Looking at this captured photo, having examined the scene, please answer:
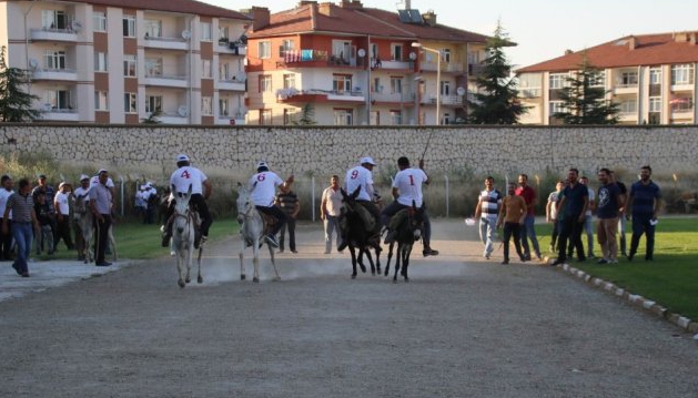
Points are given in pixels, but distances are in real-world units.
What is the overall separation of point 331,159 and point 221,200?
464 inches

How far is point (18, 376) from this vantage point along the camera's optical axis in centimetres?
1172

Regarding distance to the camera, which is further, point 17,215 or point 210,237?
point 210,237

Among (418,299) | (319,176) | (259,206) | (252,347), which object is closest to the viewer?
(252,347)

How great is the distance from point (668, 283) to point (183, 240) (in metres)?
8.83

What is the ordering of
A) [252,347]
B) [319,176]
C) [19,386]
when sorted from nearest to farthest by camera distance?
1. [19,386]
2. [252,347]
3. [319,176]

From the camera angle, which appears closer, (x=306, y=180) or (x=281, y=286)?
(x=281, y=286)

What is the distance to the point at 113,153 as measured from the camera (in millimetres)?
64155

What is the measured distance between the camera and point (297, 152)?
2658 inches

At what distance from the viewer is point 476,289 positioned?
21.5 m

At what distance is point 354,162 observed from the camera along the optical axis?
2678 inches

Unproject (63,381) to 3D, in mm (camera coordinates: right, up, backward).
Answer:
(-2701, -1734, -11340)

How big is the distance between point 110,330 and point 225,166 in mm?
50988

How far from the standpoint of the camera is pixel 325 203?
105ft

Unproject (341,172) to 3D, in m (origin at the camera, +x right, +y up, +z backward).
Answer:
(-0.43, 1.49, -67.01)

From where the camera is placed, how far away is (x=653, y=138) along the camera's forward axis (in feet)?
233

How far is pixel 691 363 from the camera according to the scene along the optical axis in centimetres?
1314

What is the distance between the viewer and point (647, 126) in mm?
71059

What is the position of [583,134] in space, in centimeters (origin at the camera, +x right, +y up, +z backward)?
(1380, 379, -7062)

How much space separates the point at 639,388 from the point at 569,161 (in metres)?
60.2

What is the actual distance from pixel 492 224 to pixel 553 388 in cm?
1994

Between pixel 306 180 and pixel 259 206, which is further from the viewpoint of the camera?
pixel 306 180

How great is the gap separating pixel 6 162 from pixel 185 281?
35.3m
